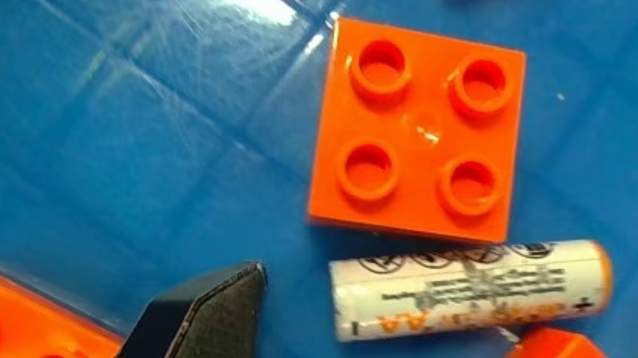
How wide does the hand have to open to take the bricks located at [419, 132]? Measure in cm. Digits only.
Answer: 3.3
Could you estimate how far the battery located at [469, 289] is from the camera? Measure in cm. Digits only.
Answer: 10.2
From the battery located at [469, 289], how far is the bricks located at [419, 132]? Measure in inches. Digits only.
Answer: 1.1
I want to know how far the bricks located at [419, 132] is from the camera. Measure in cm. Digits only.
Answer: 9.7
